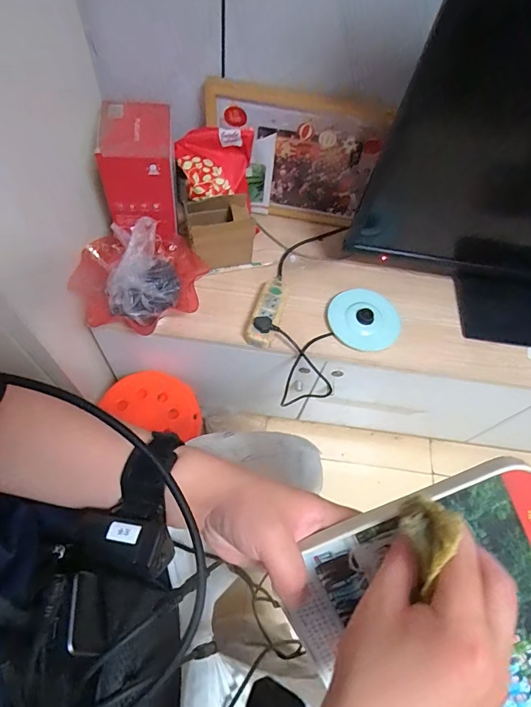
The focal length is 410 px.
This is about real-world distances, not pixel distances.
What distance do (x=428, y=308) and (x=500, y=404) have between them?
0.311 metres

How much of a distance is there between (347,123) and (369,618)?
2.609 ft

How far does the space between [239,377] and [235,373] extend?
0.018 metres

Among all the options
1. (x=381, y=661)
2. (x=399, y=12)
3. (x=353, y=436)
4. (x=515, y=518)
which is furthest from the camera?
(x=353, y=436)

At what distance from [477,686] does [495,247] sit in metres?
0.921

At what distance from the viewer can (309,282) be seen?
899 mm

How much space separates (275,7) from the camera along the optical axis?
2.358 feet

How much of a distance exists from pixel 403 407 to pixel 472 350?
0.764ft

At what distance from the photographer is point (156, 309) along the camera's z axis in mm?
743

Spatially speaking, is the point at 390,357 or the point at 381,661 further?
the point at 390,357

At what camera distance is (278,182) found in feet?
2.959

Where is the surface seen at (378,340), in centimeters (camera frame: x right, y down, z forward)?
(23.3, -2.7, 83.3)

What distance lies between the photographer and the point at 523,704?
0.983 feet

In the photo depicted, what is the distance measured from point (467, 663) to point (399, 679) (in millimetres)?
34

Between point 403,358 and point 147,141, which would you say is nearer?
point 147,141

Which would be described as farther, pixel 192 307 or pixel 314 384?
pixel 314 384

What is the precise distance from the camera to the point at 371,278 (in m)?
0.895

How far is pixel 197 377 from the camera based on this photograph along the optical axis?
1.066m

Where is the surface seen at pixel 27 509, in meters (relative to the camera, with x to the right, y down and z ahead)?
(-0.196, 0.129, 0.334)

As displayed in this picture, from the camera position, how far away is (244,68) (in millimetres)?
795

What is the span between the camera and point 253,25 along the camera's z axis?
2.406 ft

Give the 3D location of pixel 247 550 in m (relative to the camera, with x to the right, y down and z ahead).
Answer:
(-0.012, 0.134, 0.274)

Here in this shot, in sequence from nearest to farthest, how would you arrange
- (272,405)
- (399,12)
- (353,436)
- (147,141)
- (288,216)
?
1. (147,141)
2. (399,12)
3. (288,216)
4. (272,405)
5. (353,436)
